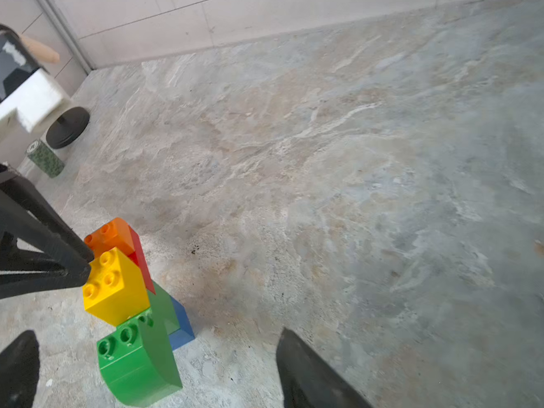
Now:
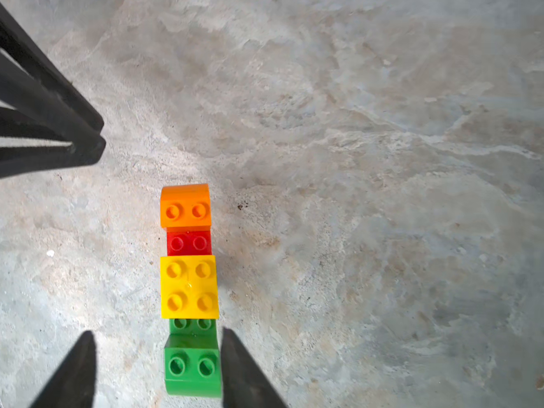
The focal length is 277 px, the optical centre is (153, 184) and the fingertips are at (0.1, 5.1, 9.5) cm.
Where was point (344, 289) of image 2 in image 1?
[307, 268]
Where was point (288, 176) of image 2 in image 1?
[219, 210]
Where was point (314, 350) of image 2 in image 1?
[315, 343]
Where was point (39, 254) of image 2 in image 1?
[40, 390]
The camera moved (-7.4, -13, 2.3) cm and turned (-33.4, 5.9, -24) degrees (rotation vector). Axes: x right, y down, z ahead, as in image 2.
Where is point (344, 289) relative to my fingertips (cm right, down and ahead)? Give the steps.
Same point in image 1: (307, 268)
Lens distortion: small
Without the rotation = (307, 268) rotated by (33.4, -5.9, 24) degrees = (254, 152)
Disparity in y = 152 - 289 = -137 px
Pixels from centre = 152 - 184 = -32 px
Depth = (focal length * move down - pixels from centre * move ahead) / disparity = (277 * (-13) - (-32) * 2.3) / (-137) = (-3601 - (-73.6)) / (-137) = -3527.4 / (-137) = 25.7 cm
Right of the camera: about 17.7 cm
Down from the camera: about 9.1 cm
Offset = (right, down, depth) - fingertips = (17.7, 9.1, 25.7) - (0.1, 5.1, 9.5) = (17.6, 4.0, 16.2) cm
Is that point where the fingertips would close? no
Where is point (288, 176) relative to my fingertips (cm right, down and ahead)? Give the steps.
Same point in image 1: (219, 210)
Lens distortion: small
Without the rotation = (219, 210) rotated by (33.4, -5.9, 24) degrees = (213, 65)
Disparity in y = 65 - 176 = -111 px
Pixels from centre = 65 - 184 = -119 px
Depth = (focal length * move down - pixels from centre * move ahead) / disparity = (277 * (-13) - (-119) * 2.3) / (-111) = (-3601 - (-273.7)) / (-111) = -3327.3 / (-111) = 30.0 cm
Right of the camera = (x - centre x) * depth / focal length = (288 - 153) * 30.0 / 277 = 14.6 cm
Down from the camera = (y - centre y) * depth / focal length = (176 - 184) * 30.0 / 277 = -0.9 cm
Offset = (right, down, depth) - fingertips = (14.6, -0.9, 30.0) - (0.1, 5.1, 9.5) = (14.5, -6.0, 20.5) cm
Is that point where the fingertips would close? no
